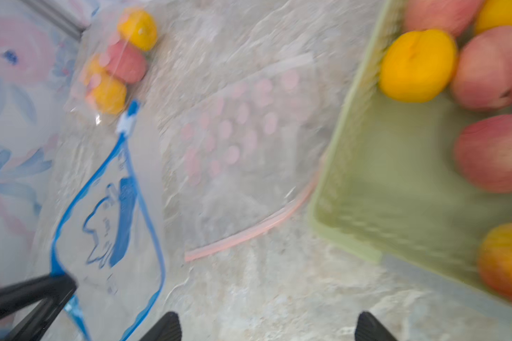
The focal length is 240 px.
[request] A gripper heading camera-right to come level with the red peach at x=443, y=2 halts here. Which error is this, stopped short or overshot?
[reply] stopped short
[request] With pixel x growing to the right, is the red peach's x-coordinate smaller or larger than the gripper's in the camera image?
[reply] larger
